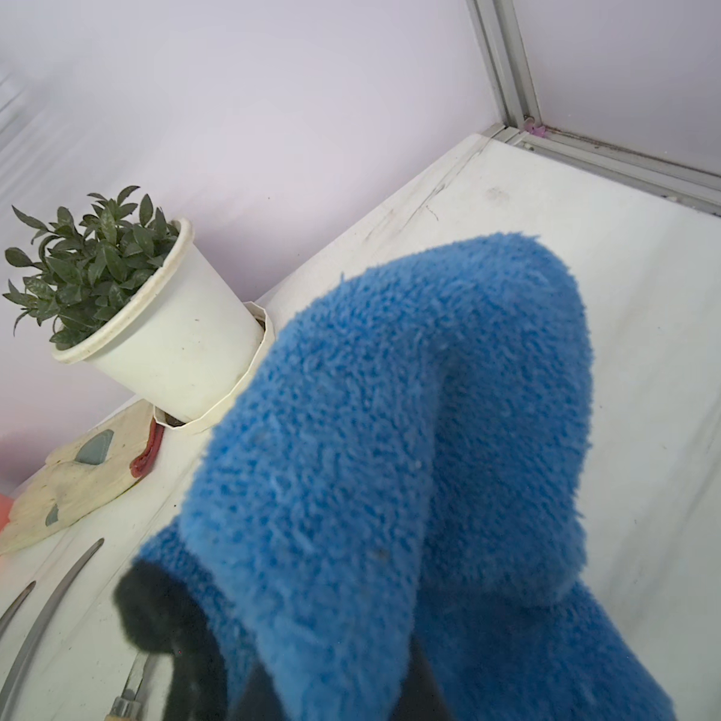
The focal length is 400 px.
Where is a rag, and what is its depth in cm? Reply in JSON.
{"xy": [389, 437], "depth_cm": 6.5}
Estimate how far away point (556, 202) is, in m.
0.340
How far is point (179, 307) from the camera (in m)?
0.348
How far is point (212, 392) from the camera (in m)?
0.394
